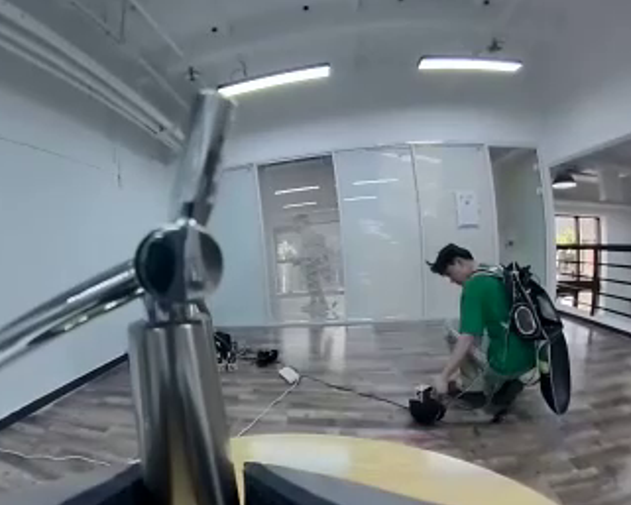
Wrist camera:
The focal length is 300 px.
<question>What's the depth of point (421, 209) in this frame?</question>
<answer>Roughly 4.53m.</answer>
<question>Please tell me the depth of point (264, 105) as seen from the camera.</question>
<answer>Roughly 4.64m.</answer>
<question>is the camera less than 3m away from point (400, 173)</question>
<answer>No.</answer>
